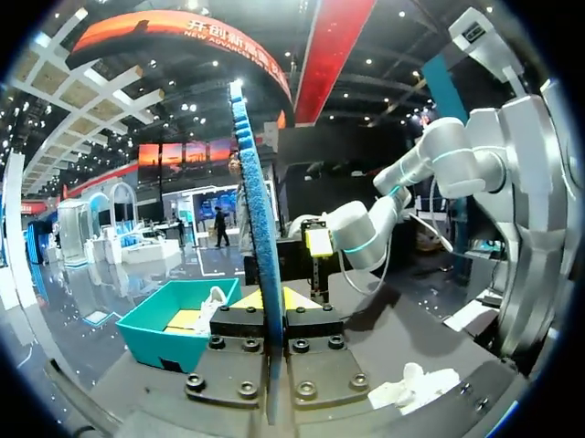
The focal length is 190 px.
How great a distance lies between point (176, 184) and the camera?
19.806 ft

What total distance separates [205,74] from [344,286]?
545.2 cm

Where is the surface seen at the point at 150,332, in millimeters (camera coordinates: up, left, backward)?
(-268, 319, -310)

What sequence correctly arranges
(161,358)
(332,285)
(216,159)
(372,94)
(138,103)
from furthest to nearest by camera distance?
(216,159) > (372,94) > (138,103) > (332,285) > (161,358)

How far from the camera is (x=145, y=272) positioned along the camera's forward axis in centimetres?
346.5

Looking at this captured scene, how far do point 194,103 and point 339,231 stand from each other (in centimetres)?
619.7

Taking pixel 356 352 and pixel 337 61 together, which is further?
pixel 337 61

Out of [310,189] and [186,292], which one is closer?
[186,292]

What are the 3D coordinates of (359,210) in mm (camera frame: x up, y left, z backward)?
(19, -165, -416)

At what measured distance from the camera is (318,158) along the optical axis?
243.1cm

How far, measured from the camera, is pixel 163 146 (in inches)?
230.01

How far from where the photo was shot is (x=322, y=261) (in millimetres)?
283

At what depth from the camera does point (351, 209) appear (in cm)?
41.8

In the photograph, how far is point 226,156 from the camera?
6.37 m

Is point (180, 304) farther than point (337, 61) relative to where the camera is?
No

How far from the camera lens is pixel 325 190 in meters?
2.60

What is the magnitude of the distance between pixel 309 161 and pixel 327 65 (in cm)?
280.0

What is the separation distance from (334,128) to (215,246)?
5.03m

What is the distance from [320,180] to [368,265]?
7.471 feet

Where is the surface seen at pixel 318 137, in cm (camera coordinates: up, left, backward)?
(108.7, -42.9, -240.7)

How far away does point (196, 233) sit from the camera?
19.919 feet

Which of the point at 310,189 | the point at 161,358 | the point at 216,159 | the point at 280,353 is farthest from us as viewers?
the point at 216,159

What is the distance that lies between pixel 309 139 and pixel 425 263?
2.60 meters
